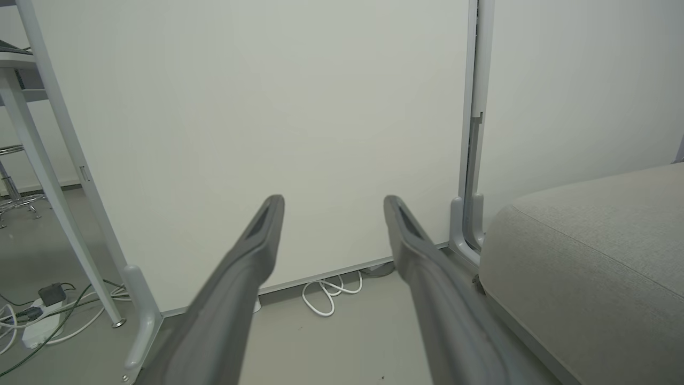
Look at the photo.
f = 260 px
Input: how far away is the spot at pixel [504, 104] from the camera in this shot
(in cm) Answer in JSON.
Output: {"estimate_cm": 77.3}
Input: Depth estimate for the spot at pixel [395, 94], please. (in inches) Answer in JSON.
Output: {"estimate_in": 26.9}
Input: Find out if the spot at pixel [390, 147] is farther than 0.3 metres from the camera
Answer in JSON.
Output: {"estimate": true}
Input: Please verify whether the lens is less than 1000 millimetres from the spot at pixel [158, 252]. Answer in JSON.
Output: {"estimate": true}
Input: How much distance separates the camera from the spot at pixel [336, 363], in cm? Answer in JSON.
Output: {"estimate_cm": 61.3}
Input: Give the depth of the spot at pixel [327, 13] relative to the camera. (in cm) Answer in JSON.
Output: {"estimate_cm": 58.3}
